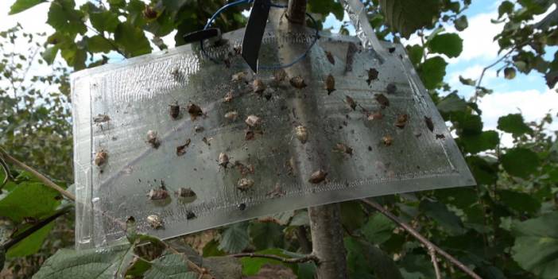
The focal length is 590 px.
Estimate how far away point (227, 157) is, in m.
0.46
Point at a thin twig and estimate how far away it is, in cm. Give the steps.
Position in the image: (280, 258)
Endpoints: (230, 255), (319, 260)
Apparent span = √((319 − 230)² + (260 − 255)²) = 89 px
Real span ≈ 7.2 cm
Depth = focal length × real span ÷ apparent span = 590 × 7.2 ÷ 89 = 47.7 cm
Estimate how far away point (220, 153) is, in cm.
46.0
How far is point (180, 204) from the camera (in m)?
0.43
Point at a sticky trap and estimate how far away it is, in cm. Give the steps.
Position in the image: (249, 135)
Endpoints: (75, 151), (437, 116)
Apparent span = √((437 − 75)² + (151 − 116)²) = 364 px
Real span ≈ 29.7 cm
Depth = focal length × real span ÷ apparent span = 590 × 29.7 ÷ 364 = 48.1 cm
